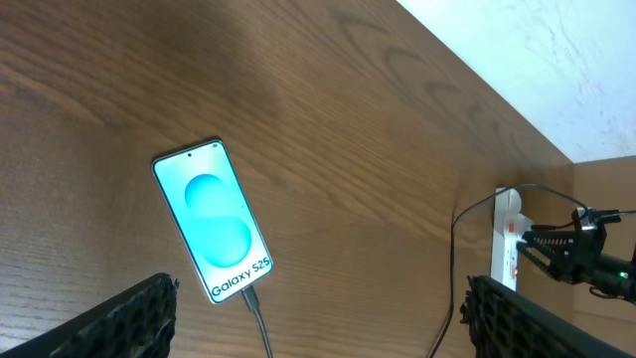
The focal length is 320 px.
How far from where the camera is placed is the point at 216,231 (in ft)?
1.002

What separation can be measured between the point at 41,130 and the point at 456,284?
580 millimetres

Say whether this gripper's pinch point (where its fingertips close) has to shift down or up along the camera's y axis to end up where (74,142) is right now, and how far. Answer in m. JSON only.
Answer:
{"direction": "up", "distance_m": 0.063}

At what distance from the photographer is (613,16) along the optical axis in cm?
47.5

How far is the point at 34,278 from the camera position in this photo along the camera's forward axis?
0.234 metres

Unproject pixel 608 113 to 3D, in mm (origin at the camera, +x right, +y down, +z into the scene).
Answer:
(634, -145, 704)

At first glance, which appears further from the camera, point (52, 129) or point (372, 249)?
point (372, 249)

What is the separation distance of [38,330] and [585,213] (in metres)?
0.724

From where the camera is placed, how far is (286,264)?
35.8 cm

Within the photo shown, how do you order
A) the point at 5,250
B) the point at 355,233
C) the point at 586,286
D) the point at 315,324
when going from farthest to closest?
the point at 586,286, the point at 355,233, the point at 315,324, the point at 5,250

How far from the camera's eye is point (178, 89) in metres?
0.305

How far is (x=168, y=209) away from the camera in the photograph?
291mm

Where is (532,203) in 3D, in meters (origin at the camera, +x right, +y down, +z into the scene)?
(0.501, 0.056, 0.759)

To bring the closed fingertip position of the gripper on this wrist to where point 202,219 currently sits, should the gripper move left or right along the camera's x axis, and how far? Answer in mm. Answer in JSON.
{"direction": "left", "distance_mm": 109}

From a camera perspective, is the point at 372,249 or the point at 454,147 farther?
the point at 454,147

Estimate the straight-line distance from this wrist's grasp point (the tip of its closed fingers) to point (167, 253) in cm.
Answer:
23.8

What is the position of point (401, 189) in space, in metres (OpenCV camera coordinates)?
(0.121, 0.015, 0.484)

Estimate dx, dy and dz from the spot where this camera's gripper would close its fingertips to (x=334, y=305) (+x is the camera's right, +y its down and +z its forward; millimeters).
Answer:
(17, 119, 296)

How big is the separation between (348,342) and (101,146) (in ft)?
1.122

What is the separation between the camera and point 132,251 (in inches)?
10.71

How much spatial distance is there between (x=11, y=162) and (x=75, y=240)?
7.0 centimetres

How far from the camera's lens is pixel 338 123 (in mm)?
419

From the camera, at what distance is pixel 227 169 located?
317 millimetres

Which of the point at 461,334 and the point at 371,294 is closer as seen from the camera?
the point at 371,294

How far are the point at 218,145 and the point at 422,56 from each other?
1.301 feet

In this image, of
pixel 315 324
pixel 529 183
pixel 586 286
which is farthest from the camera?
pixel 586 286

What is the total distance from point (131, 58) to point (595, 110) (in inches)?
34.53
